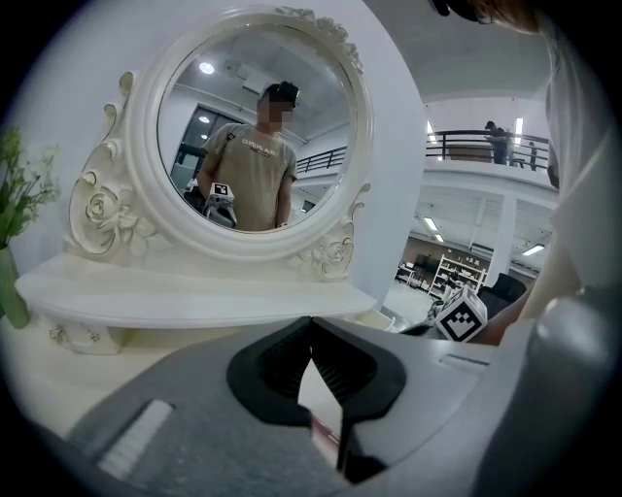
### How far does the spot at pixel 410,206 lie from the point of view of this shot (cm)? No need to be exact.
74cm.

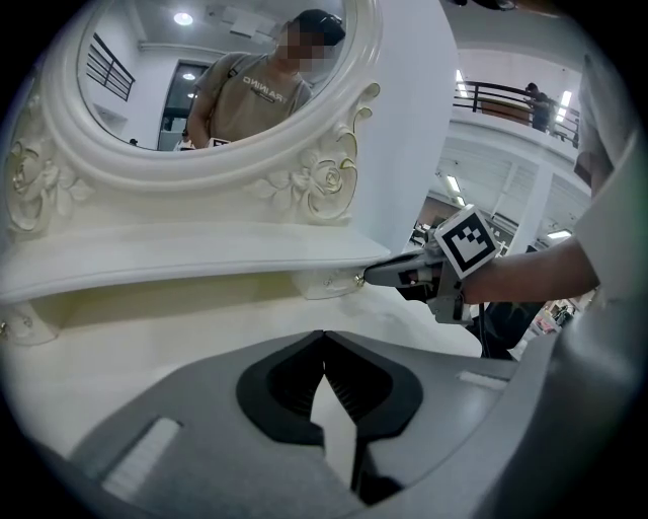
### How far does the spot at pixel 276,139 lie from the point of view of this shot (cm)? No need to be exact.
18cm.

